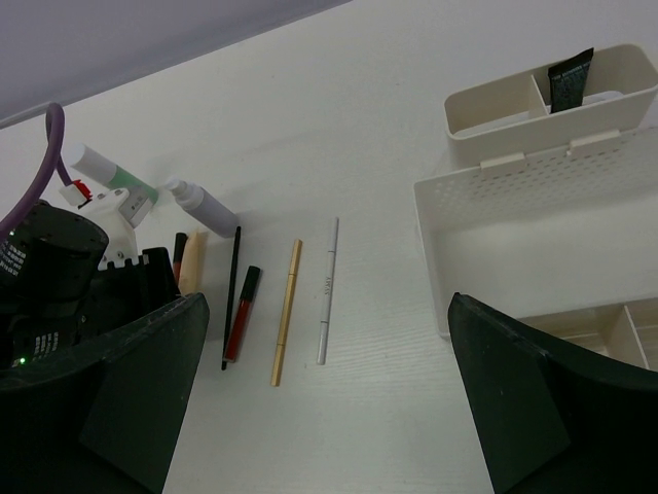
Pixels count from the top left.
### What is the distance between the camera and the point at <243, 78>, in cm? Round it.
Around 57 centimeters

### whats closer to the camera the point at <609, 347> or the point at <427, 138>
The point at <609, 347>

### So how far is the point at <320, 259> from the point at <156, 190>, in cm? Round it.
Around 27 centimeters

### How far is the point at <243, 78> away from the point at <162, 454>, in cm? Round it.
Around 55 centimeters

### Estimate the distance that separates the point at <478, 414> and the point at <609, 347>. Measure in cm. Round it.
Around 23 centimeters

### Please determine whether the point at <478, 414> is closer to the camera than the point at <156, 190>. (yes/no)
Yes

